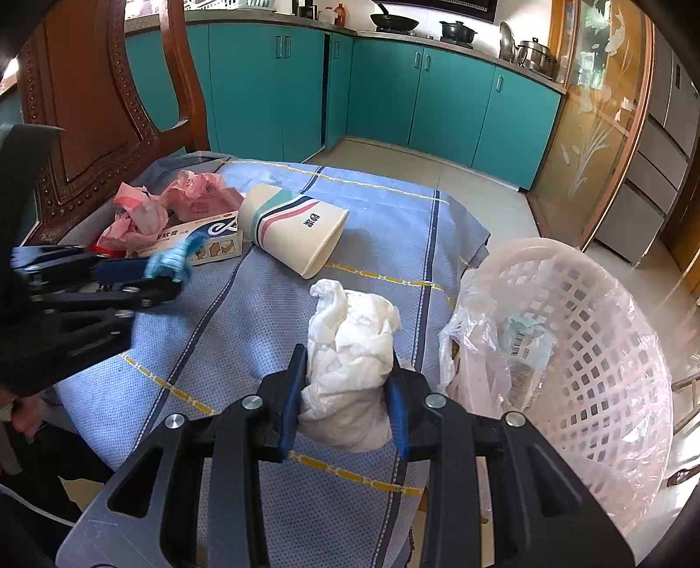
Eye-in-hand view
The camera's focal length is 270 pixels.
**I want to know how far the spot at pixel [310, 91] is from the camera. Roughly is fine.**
It's about 101 centimeters away.

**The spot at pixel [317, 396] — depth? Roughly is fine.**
Around 8 centimeters.

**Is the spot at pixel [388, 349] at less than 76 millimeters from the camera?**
No

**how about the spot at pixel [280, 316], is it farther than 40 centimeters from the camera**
No

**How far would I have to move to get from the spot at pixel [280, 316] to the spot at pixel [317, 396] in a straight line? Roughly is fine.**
Roughly 12 centimeters in a straight line.

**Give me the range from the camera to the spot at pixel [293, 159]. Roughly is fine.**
Depth: 116 centimeters.

